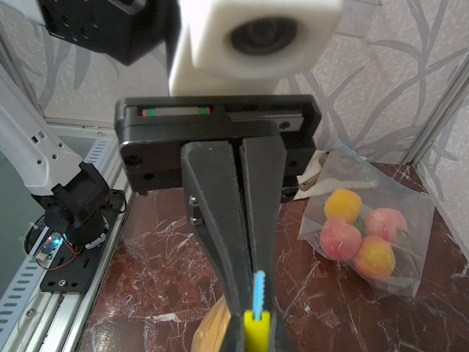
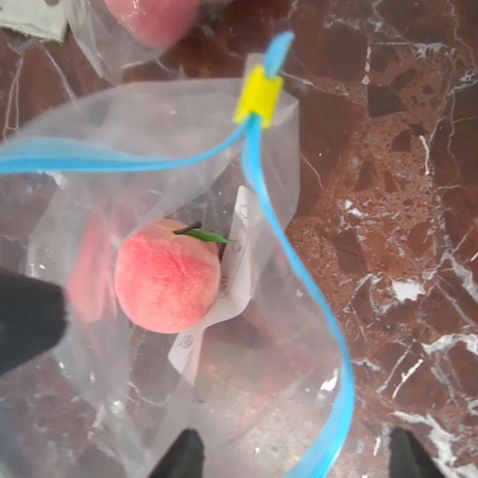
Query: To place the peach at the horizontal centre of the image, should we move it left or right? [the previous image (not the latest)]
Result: left
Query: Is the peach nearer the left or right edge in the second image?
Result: left
